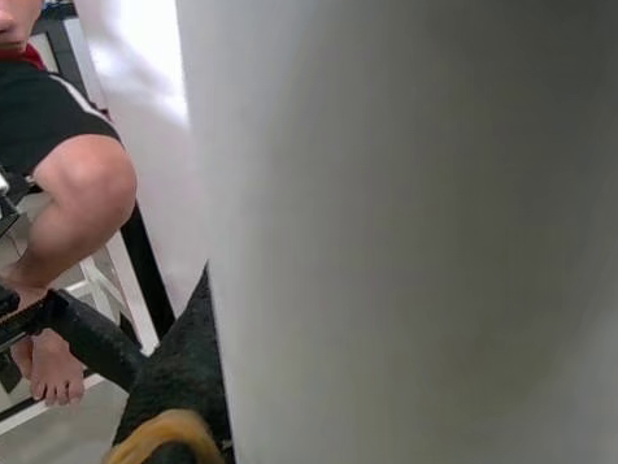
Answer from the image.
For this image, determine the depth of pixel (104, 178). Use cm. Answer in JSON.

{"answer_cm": 79.9}

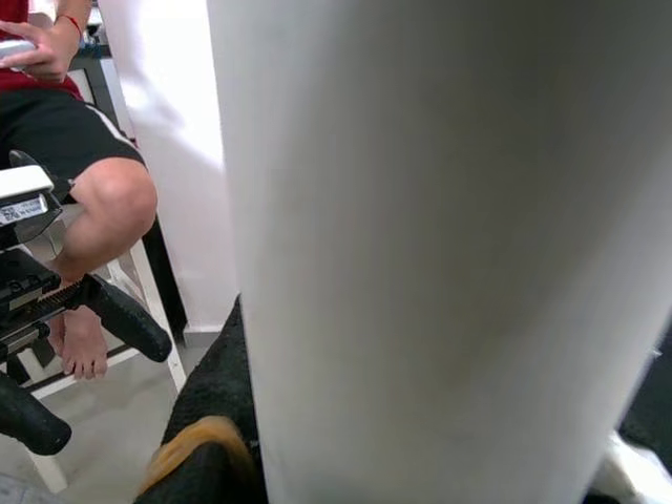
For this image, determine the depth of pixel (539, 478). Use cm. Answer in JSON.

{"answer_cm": 6.4}

